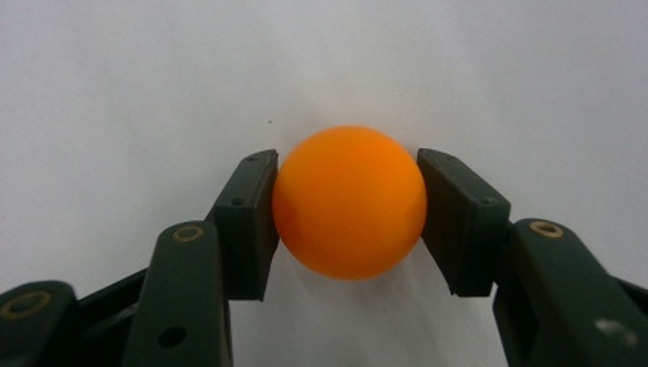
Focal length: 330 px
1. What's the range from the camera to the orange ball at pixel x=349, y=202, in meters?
0.078 m
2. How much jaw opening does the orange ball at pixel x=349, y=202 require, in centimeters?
3.8 cm
